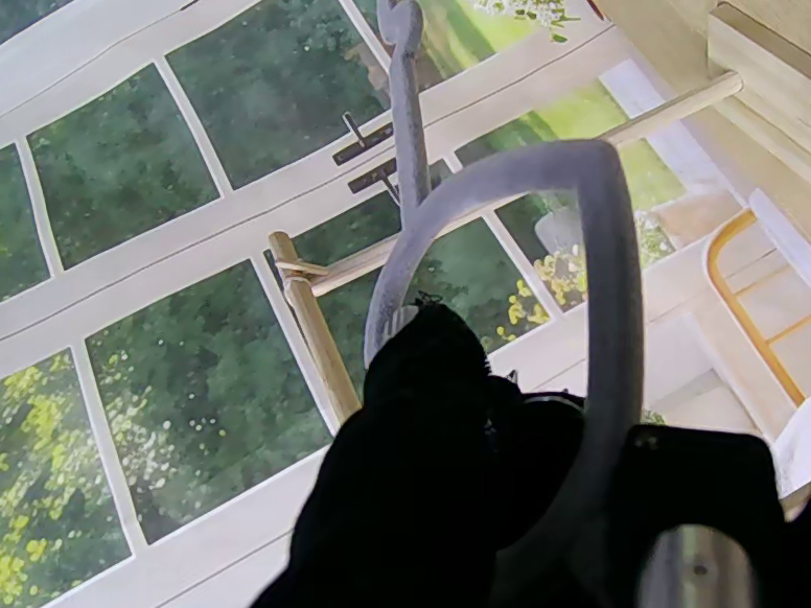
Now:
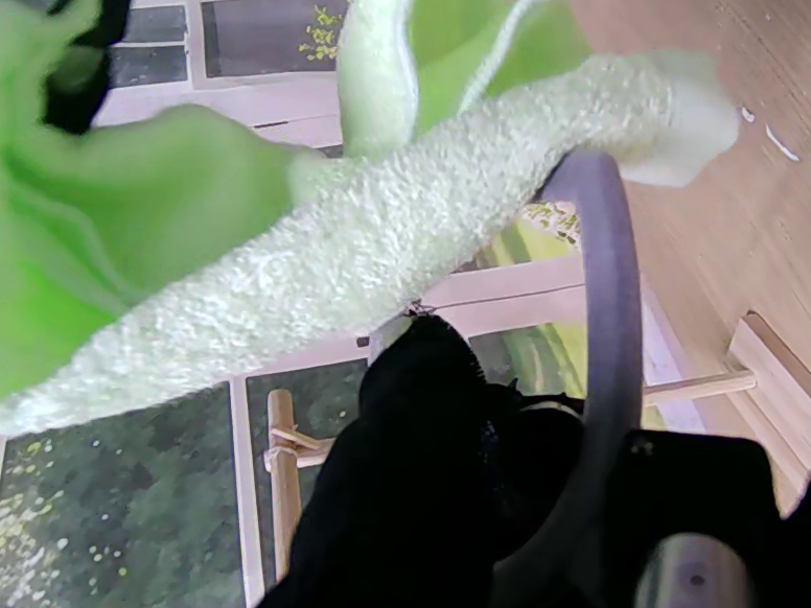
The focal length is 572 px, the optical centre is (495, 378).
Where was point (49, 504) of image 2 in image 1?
[144, 398]
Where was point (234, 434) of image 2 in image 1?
[269, 299]
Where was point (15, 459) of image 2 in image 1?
[102, 372]
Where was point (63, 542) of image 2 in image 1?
[167, 424]
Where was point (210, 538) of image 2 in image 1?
[282, 390]
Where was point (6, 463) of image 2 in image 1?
[97, 377]
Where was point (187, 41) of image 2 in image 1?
out of view
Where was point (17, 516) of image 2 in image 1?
[123, 414]
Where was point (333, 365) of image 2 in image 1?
[338, 213]
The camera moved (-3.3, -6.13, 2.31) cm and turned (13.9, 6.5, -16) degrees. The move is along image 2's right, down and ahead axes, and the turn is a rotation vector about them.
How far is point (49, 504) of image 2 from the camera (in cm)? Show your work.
Match in image 1: (144, 398)
Lens distortion: small
With the camera's turn undone = (144, 398) rotated by (-13.9, -6.5, 16) degrees = (30, 427)
Disparity in y = 427 − 504 = -77 px
Pixels from centre = 427 − 378 = 49 px
Depth = (focal length × move down − pixels from centre × move ahead) / disparity = (572 × (-6.13) − 49 × 2.31) / (-77) = (-3506.36 − 113.19) / (-77) = -3619.55 / (-77) = 47.0 cm
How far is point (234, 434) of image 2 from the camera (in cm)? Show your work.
Match in image 1: (269, 299)
Lens distortion: small
With the camera's turn undone = (269, 299) rotated by (-13.9, -6.5, 16) degrees = (208, 366)
Disparity in y = 366 − 434 = -68 px
Pixels from centre = 366 − 378 = -12 px
Depth = (focal length × move down − pixels from centre × move ahead) / disparity = (572 × (-6.13) − (-12) × 2.31) / (-68) = (-3506.36 − (-27.72)) / (-68) = -3478.64 / (-68) = 51.2 cm
